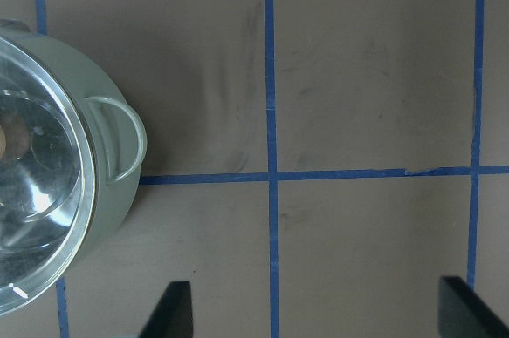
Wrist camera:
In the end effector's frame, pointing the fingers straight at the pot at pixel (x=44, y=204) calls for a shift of 9.7 inches to the left and 1.1 inches down.
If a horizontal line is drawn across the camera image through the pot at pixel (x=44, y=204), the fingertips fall below it.
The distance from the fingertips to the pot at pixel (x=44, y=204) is 13.5 inches.
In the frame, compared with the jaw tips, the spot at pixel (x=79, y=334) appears lower.
